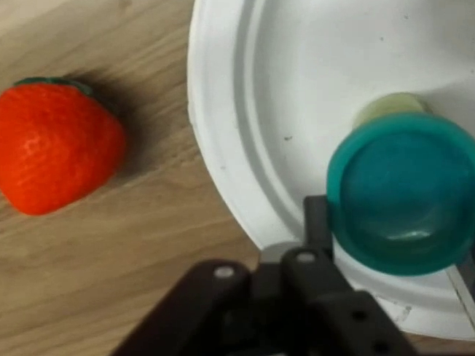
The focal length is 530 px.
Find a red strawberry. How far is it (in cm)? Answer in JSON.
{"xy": [54, 143], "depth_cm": 17.7}
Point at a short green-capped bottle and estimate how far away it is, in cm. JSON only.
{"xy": [410, 194], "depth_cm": 16.0}
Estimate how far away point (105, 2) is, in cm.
19.6
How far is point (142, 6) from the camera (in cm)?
19.6
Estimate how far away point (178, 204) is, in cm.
22.9
